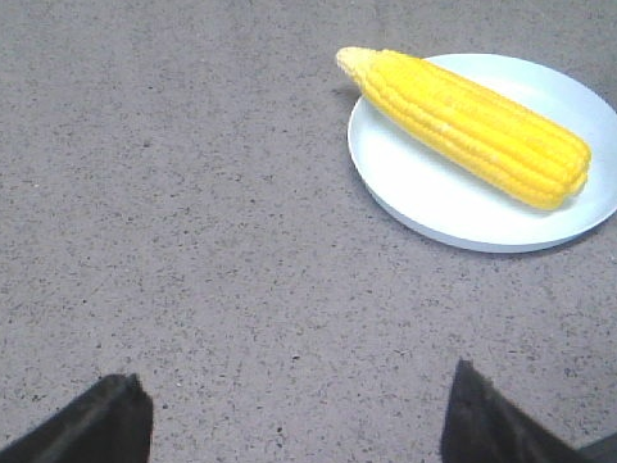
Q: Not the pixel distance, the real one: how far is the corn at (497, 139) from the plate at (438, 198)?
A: 5.0 centimetres
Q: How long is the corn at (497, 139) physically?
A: 18.3 centimetres
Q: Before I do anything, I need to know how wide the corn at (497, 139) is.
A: 4.8 centimetres
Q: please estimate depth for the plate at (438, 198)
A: 40.3 centimetres
